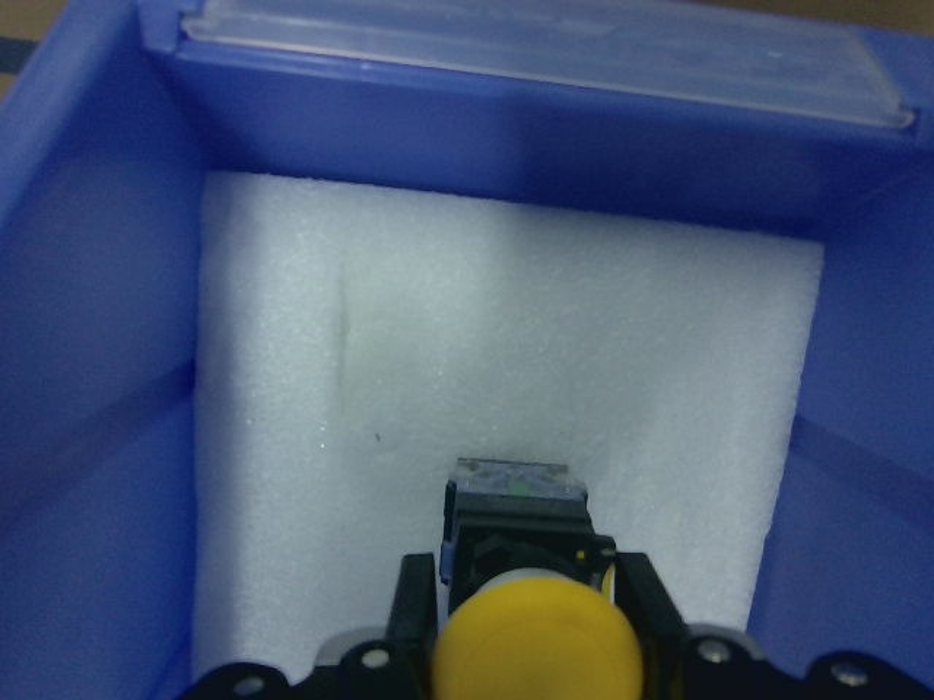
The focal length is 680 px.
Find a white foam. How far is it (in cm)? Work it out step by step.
Position in the image: (480, 349)
Endpoints: (198, 423), (787, 450)
Apparent span = √((787 - 198)² + (450 - 423)²) = 590 px
Actual span ≈ 18.8 cm
Depth = focal length × actual span / apparent span = 680 × 18.8 / 590 = 21.7 cm
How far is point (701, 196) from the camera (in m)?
0.196
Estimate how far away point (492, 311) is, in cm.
21.0
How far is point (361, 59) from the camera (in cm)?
15.5
